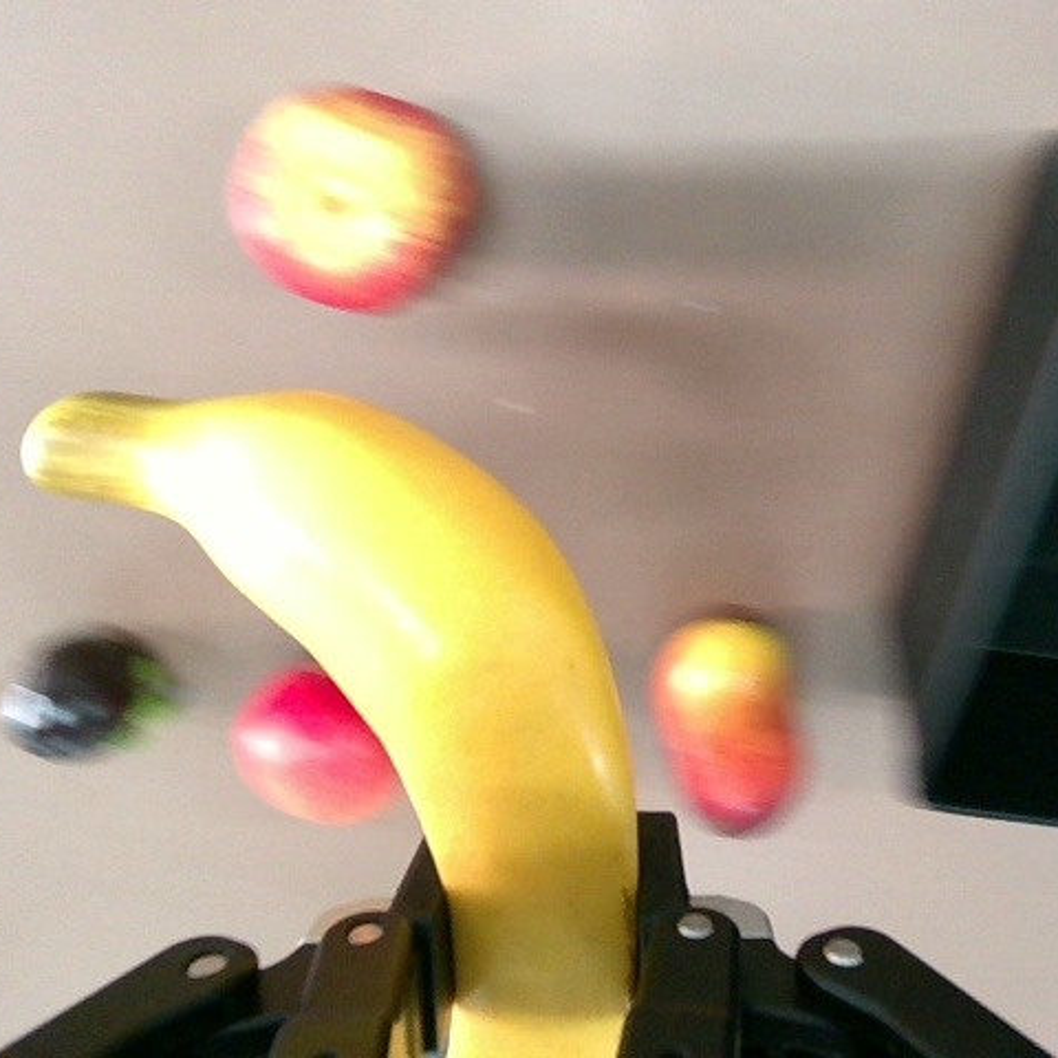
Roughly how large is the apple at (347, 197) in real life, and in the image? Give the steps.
Real size ≈ 9.2 cm
Edges: (232, 159), (464, 236)
Size in pixels = √((464 - 232)² + (236 - 159)²) = 244 px
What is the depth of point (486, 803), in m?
0.12
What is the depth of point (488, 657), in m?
0.12
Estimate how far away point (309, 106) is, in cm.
26.3
